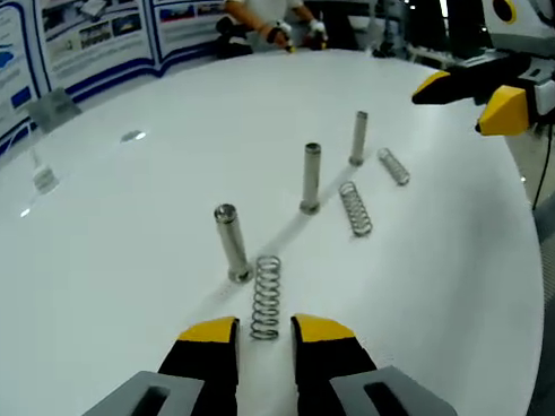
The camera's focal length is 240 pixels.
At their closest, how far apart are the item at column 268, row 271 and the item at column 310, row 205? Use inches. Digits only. 1.9
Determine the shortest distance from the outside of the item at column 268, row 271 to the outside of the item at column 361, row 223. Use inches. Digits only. 2.4
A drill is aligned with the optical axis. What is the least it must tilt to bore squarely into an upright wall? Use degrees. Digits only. 43
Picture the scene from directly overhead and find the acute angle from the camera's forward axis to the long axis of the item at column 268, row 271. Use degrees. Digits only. 1
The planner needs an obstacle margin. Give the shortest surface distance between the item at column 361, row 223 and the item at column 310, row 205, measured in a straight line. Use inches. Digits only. 0.9
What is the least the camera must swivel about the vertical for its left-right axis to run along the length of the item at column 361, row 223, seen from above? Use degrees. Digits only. 87
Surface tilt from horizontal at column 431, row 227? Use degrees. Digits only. 0
